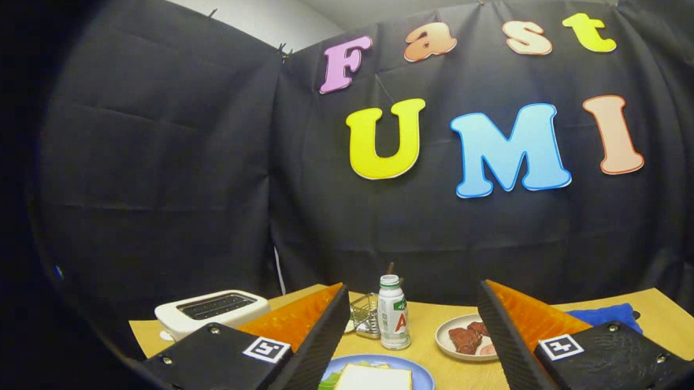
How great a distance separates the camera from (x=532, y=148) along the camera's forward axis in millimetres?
608

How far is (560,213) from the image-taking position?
0.545 metres

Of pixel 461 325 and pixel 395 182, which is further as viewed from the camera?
pixel 395 182

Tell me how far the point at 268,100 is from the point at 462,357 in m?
1.459

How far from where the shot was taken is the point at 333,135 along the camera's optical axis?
1054 millimetres

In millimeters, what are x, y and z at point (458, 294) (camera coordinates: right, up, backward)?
(328, -366, -701)

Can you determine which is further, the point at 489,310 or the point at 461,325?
the point at 461,325

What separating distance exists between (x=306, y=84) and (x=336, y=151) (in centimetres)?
51.8

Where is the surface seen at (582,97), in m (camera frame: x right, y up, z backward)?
(0.734, 0.371, -0.512)

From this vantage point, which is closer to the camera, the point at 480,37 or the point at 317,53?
the point at 480,37

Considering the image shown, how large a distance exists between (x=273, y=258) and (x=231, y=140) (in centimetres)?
66.7

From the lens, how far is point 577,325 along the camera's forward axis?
0.201ft

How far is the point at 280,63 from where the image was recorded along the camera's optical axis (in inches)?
53.47

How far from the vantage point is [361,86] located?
3.359ft

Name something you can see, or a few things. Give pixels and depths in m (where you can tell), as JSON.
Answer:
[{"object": "small dish", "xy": [450, 348], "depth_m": 0.411}, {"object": "blue plate", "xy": [421, 384]}, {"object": "small white bottle", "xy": [392, 313], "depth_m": 0.438}, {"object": "toaster", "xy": [213, 309]}, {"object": "slice", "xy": [372, 384]}]

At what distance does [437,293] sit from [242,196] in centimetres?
93.5

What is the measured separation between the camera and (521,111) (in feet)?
2.092

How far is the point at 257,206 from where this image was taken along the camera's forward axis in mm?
1197
